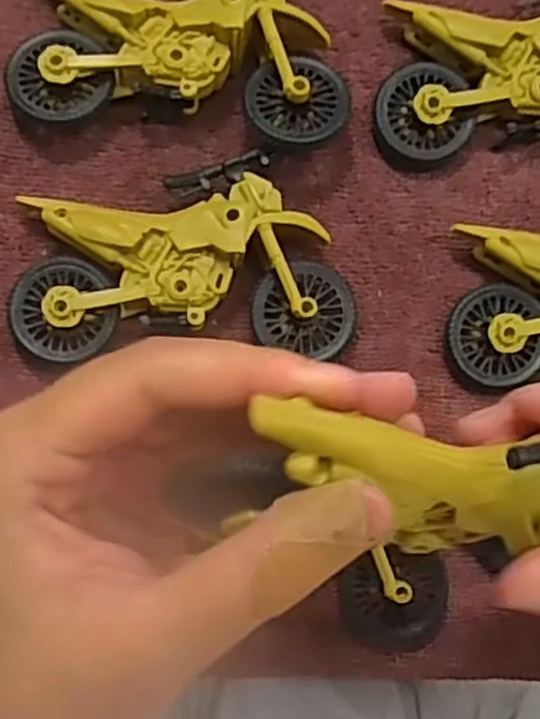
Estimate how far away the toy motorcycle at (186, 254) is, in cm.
26.4
